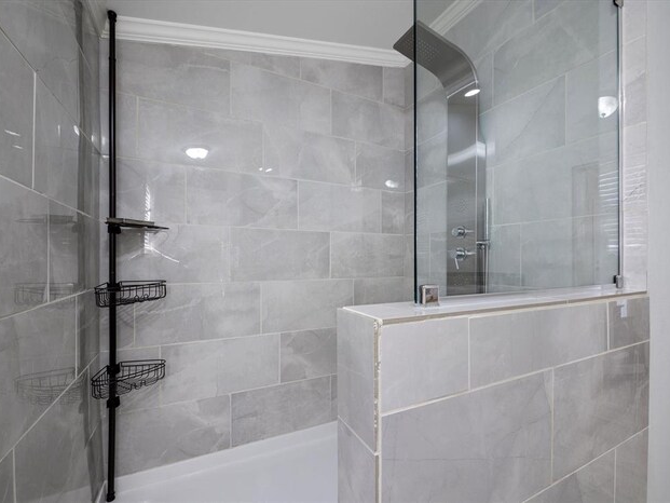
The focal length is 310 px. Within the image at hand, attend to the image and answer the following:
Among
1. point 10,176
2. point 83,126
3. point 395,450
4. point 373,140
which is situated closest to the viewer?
point 395,450

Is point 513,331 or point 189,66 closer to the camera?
point 513,331

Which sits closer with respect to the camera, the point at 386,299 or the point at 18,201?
the point at 18,201

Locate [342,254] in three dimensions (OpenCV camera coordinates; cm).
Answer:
(4, 1, 167)

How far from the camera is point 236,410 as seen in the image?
1.44 meters

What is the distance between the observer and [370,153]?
1756mm

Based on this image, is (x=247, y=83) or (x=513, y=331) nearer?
(x=513, y=331)

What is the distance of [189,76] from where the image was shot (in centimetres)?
140

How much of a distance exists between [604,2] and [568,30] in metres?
0.14

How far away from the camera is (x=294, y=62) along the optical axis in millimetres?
1588

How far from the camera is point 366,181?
68.4 inches

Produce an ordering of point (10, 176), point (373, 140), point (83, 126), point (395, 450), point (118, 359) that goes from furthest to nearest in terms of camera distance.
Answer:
point (373, 140) > point (118, 359) > point (83, 126) > point (10, 176) > point (395, 450)

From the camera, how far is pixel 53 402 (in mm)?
803

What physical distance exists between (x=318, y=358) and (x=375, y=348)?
1.20 meters

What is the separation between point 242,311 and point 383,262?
803 mm

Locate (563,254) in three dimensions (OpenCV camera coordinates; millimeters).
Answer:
(667, 8, 903)

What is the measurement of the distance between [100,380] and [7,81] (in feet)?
3.27

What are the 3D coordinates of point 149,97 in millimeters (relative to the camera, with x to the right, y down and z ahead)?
(-792, -656, 1346)

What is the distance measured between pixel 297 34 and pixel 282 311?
53.2 inches

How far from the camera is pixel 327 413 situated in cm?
162

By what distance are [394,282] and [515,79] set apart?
113cm

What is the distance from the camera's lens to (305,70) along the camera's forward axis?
1.61m

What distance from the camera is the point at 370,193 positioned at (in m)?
1.75
